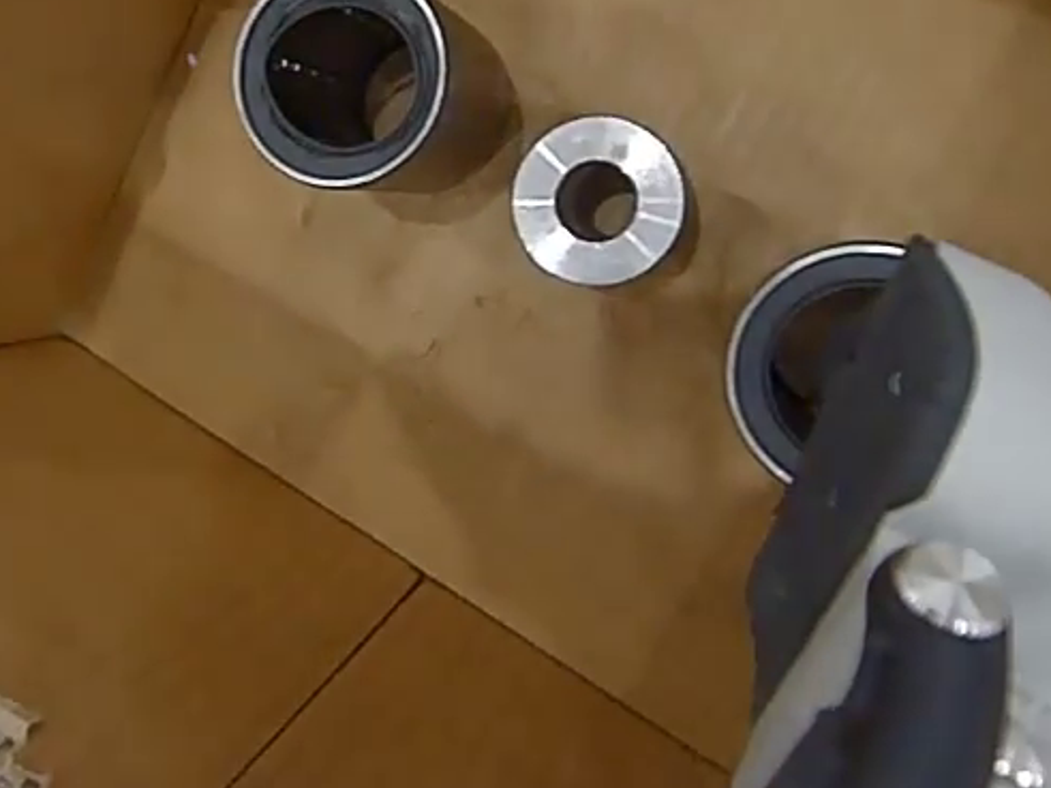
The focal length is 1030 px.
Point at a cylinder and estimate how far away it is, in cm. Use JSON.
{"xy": [362, 84], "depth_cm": 27.8}
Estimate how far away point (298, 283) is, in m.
0.309
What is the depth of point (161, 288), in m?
0.324
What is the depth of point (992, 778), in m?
0.067
